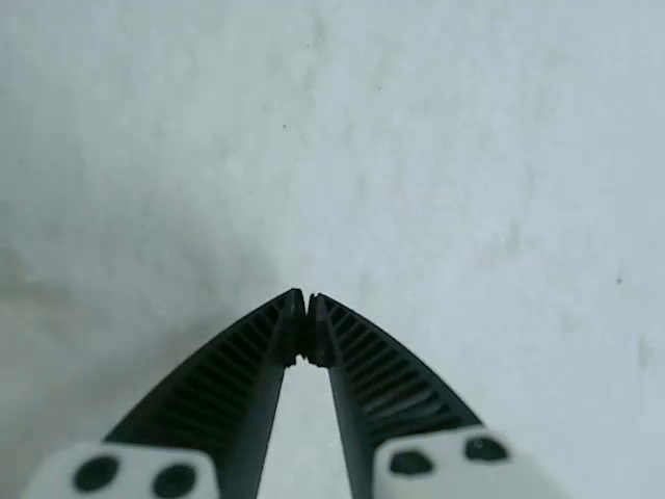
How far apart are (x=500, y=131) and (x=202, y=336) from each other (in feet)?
0.462

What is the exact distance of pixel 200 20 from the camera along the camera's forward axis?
0.501 feet

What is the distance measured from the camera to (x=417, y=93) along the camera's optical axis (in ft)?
0.588

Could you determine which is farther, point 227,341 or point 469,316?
point 469,316

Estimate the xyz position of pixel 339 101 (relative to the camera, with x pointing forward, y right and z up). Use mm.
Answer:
(167, -1, 53)

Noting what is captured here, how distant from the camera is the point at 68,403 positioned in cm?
13.6

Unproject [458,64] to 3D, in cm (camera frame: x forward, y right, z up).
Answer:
(18.6, 4.6, 7.3)

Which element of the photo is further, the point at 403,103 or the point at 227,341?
the point at 403,103

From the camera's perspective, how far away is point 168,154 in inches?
5.74

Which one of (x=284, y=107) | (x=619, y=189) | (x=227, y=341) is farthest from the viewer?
(x=619, y=189)

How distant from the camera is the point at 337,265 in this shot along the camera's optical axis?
16.7cm

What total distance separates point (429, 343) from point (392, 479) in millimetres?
114

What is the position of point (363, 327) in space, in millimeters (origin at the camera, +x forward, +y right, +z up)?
(115, 5, -19)

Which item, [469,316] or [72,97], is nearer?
[72,97]

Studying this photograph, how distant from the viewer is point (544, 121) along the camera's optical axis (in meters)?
0.203

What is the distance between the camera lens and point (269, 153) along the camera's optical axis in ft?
0.517

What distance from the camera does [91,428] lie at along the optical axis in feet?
0.458

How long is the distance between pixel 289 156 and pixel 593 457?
7.91 inches

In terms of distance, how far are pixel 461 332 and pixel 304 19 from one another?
0.133 meters

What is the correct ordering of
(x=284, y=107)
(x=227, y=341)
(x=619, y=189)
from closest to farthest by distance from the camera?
1. (x=227, y=341)
2. (x=284, y=107)
3. (x=619, y=189)

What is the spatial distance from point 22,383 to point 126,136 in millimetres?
77

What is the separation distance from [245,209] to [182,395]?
74mm

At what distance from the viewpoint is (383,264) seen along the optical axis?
175mm
